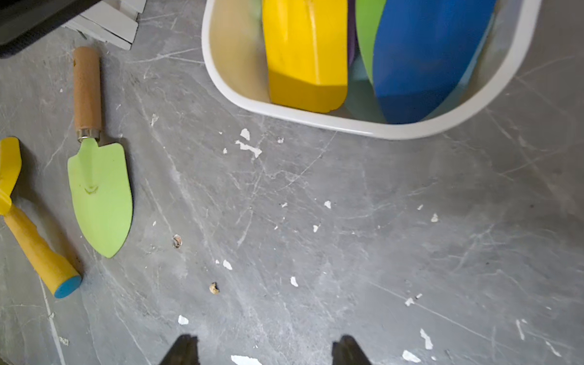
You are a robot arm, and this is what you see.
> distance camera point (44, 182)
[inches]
I'd say 13.1 in.
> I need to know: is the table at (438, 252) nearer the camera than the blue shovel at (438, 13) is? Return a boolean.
false
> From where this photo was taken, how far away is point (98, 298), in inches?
Around 11.7 in.
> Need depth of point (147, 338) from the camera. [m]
Depth: 0.275 m.
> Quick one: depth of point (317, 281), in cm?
Looks like 23.0 cm.
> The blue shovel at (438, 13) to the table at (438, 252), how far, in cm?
Roughly 12.4 cm in a straight line.
